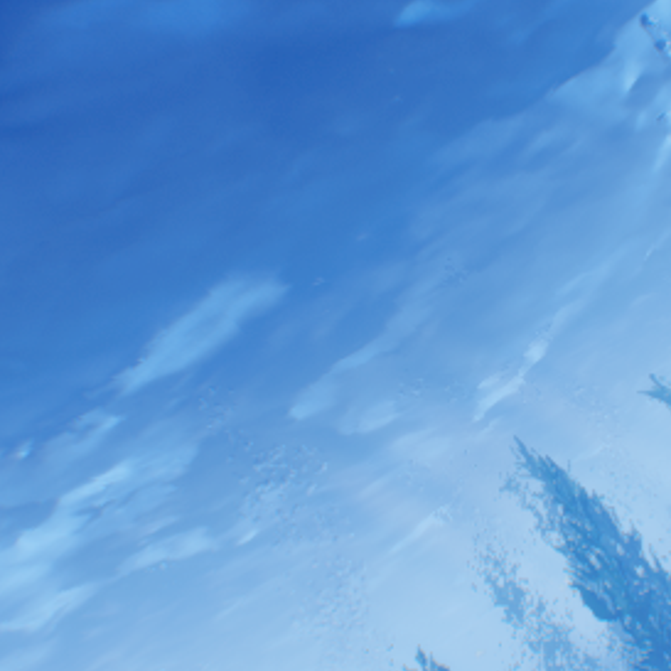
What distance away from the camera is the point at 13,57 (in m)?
9.55

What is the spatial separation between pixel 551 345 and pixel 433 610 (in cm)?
3985

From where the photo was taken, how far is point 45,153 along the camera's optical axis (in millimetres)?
10747

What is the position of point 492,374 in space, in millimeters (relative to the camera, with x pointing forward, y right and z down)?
(24743, 5173, 1260)

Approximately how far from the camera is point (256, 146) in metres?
12.2

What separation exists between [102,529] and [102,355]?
7094 mm

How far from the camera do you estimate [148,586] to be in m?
24.7

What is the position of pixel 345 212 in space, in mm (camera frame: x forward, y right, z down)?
(14401, 311, -2201)

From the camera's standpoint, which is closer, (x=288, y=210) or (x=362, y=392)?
(x=288, y=210)

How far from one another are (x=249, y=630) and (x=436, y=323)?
2080cm

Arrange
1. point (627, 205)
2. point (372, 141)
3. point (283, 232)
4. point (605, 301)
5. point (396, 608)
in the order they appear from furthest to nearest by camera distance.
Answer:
1. point (396, 608)
2. point (605, 301)
3. point (627, 205)
4. point (283, 232)
5. point (372, 141)

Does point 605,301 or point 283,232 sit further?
point 605,301

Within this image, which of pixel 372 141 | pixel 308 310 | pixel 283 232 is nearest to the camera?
pixel 372 141

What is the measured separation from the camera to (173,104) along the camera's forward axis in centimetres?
1093

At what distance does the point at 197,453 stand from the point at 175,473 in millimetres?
767

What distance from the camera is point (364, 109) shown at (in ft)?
41.0

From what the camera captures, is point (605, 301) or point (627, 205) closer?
point (627, 205)

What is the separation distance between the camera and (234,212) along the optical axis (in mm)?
13124

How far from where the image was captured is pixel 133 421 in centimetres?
1684

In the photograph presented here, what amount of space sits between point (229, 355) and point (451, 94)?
269 inches

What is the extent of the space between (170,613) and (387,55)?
21.6 m

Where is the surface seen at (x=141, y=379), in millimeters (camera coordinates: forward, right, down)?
(15763, -3373, 825)

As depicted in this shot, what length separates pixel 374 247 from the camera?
1572 cm
